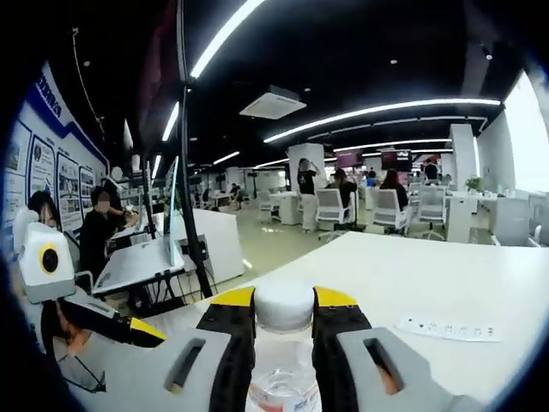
Compared with the point at <319, 106>, the point at <298, 142> is farther from the lens by 2.32 metres.
In this image, the point at <347, 138> is behind the point at <354, 90> by roughly 2.68 metres.
From the look of it, the point at <272, 92> is 2.46 metres from the camera.
The point at <361, 334> and the point at <311, 157> differ in depth, and the closer of them is the point at <361, 334>.
In the real scene, the point at <361, 334> and the point at <311, 157> are separated by 5.85 metres, point to point.
The Euclidean distance from the point at <354, 90> to the point at <319, 106> measures 0.93 metres.
